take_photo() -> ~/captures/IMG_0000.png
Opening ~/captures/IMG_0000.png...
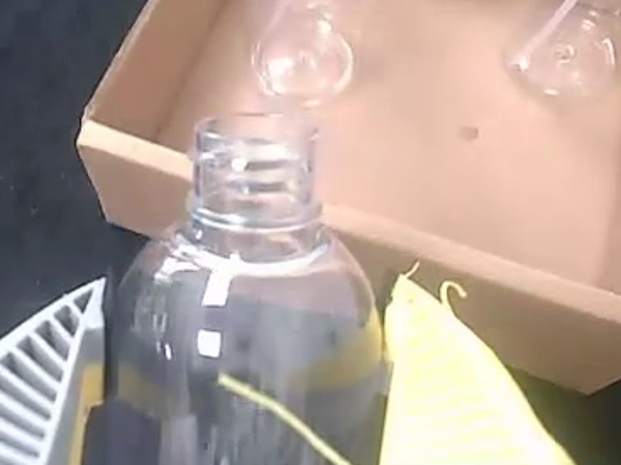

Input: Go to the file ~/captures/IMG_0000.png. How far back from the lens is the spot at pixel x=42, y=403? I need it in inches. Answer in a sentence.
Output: The camera is 3.9in from the spot at pixel x=42, y=403.
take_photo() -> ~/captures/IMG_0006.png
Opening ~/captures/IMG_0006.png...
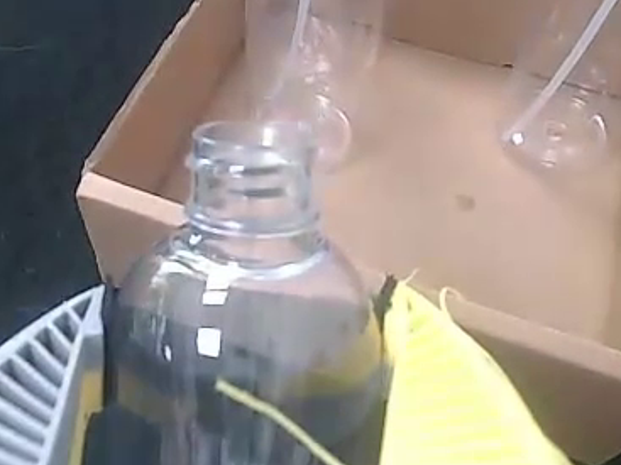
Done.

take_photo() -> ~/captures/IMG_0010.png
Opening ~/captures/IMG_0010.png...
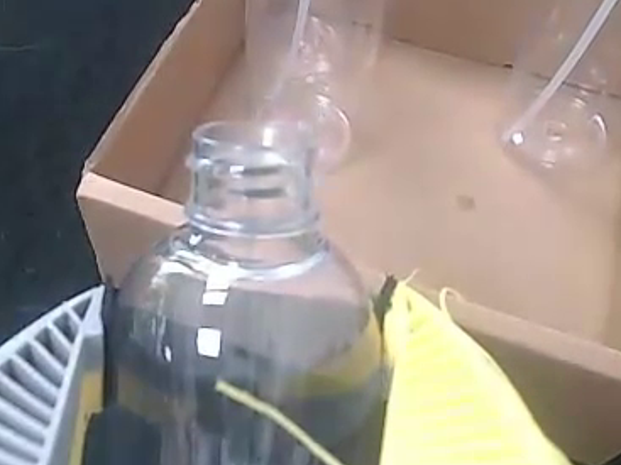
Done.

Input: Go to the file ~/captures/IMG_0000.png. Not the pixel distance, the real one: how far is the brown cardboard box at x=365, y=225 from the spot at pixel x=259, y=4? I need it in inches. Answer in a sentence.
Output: They're about 3.8in apart.
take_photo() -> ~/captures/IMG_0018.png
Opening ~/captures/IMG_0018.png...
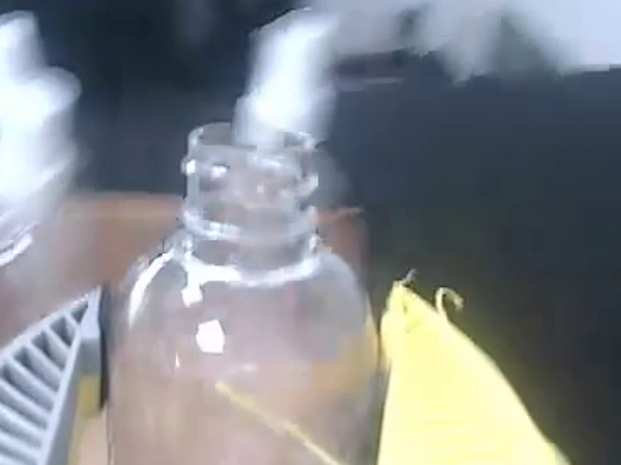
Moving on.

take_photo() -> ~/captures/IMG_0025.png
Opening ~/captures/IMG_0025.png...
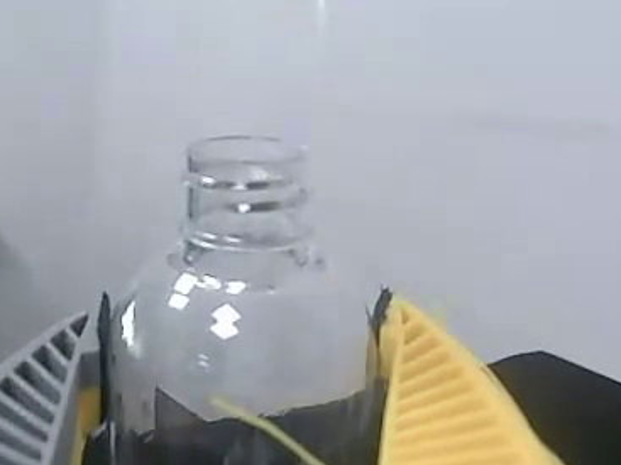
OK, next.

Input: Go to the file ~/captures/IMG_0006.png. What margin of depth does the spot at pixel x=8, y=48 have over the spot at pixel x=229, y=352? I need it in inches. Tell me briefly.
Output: Roughly 8.0in farther from the camera.
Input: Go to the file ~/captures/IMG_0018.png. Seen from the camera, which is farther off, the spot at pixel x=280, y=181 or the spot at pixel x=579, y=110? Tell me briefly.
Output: the spot at pixel x=579, y=110
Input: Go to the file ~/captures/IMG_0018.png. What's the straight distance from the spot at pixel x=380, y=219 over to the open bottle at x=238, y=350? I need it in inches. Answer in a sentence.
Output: It comes to 13.7in.
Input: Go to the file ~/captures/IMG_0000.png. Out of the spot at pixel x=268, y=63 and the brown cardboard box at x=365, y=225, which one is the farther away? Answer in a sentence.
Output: The spot at pixel x=268, y=63 is further away.
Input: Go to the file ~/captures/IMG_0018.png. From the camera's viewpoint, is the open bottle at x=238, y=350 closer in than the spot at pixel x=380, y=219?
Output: yes
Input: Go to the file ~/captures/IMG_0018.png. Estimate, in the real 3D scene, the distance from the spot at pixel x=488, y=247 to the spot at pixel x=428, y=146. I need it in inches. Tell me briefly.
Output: roughly 4.1in
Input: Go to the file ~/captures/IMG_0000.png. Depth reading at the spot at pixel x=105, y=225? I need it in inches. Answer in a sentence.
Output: I'd estimate 9.9in.
